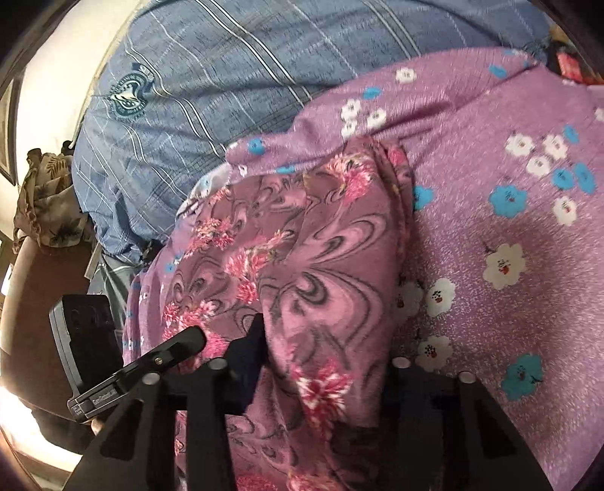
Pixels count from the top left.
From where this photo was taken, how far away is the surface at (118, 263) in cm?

It's 50.2 cm away.

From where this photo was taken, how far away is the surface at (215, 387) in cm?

It's 6.6 cm away.

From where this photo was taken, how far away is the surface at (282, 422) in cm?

It's 8.0 cm away.

